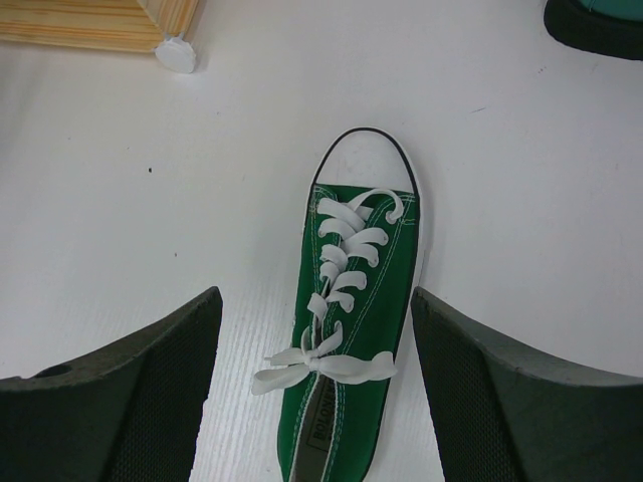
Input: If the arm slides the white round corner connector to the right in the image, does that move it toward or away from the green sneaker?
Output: toward
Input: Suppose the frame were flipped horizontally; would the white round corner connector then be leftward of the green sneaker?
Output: no
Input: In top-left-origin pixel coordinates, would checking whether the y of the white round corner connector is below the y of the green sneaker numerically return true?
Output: yes
